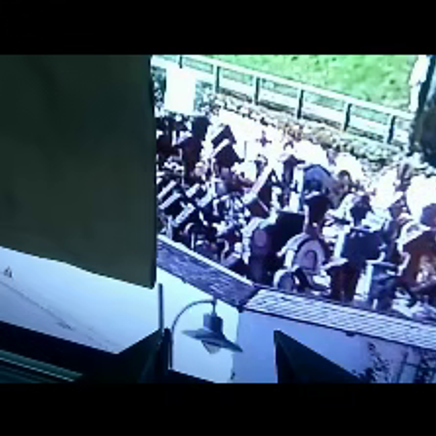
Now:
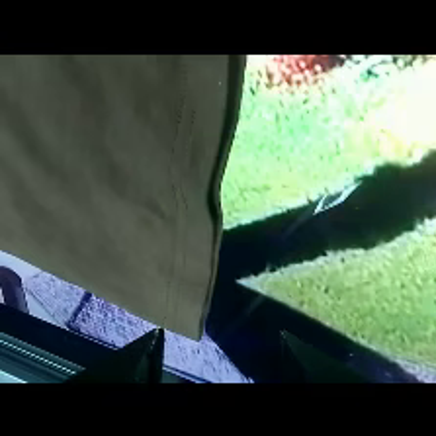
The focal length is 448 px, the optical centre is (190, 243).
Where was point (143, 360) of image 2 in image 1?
on the gripper
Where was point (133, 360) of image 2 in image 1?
on the gripper
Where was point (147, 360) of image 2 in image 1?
on the gripper
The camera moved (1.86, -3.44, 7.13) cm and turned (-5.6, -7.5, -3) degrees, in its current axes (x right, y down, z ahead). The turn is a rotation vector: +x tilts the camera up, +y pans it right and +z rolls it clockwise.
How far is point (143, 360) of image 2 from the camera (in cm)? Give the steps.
Match in image 1: it moves with the camera, so can't triangulate
Depth by eye ~ 16.4 cm
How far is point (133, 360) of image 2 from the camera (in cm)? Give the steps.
Match in image 1: it moves with the camera, so can't triangulate
Depth by eye ~ 15.5 cm
